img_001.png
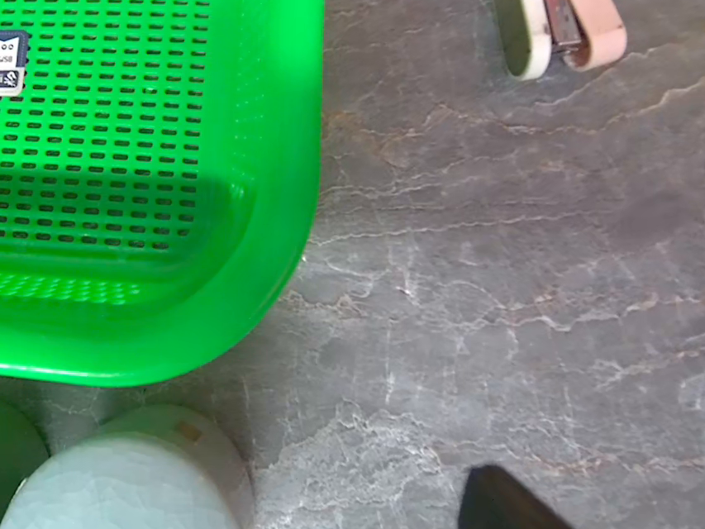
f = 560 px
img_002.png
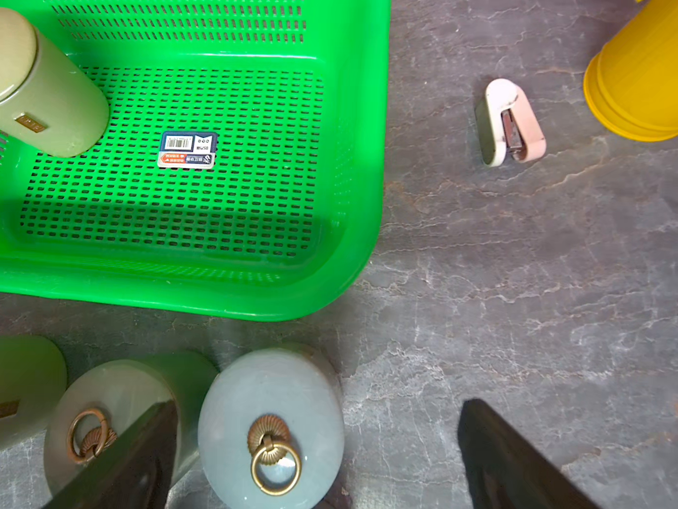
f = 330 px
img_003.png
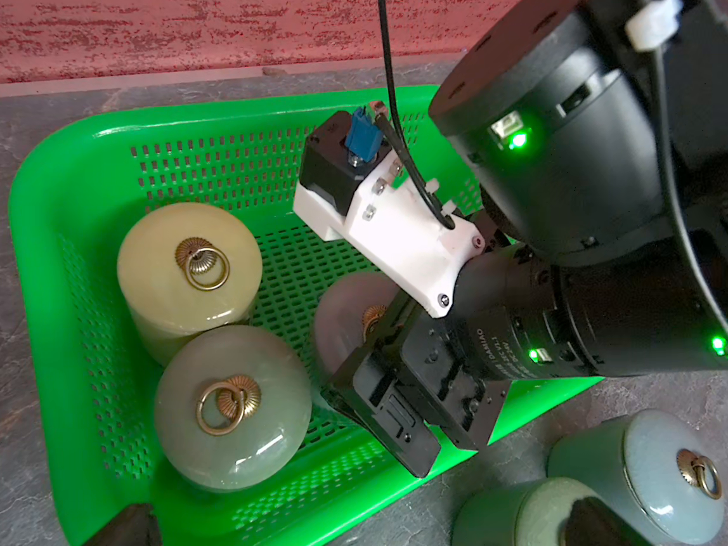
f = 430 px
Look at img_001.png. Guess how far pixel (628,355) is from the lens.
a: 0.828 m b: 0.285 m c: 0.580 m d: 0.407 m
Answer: b
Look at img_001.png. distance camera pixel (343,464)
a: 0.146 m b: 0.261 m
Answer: b
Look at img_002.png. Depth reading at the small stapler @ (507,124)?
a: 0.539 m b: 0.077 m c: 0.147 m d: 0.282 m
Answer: d
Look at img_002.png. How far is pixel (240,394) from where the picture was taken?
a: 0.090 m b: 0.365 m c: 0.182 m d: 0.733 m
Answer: c
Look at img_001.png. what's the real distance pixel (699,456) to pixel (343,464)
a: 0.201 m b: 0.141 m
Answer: b
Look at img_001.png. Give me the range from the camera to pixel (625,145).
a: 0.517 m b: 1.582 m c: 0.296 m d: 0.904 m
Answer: c
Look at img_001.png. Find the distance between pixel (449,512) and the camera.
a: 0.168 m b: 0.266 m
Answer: b
